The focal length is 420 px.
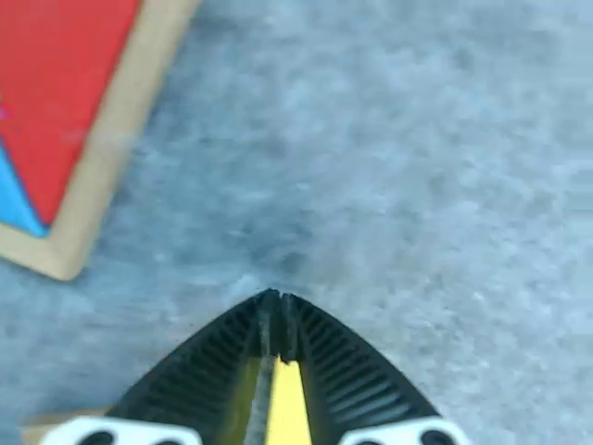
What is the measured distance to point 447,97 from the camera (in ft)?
0.389

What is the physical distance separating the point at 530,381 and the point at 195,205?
0.122m

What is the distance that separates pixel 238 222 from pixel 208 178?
0.015 meters

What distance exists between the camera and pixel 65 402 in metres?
0.132

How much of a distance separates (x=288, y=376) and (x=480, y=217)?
0.248 ft

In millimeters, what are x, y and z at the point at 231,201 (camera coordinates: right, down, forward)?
(-22, -6, 121)

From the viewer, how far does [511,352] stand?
0.137 m

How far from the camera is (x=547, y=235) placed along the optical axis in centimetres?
12.9

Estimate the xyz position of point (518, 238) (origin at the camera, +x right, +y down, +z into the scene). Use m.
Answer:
(0.065, 0.005, 0.129)

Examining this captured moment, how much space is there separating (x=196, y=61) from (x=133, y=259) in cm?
5.9

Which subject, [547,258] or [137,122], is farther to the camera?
[547,258]

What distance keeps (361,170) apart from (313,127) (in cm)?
1.9

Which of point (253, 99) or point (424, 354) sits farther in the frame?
point (424, 354)

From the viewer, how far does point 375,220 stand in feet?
0.410

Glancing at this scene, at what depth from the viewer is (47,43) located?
0.335 feet

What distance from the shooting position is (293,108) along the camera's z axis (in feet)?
0.382

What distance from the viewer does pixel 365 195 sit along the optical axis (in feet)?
0.404

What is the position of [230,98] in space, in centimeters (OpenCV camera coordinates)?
(-2.1, -3.4, 11.5)

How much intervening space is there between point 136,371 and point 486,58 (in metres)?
0.139

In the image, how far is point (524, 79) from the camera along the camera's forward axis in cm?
11.9
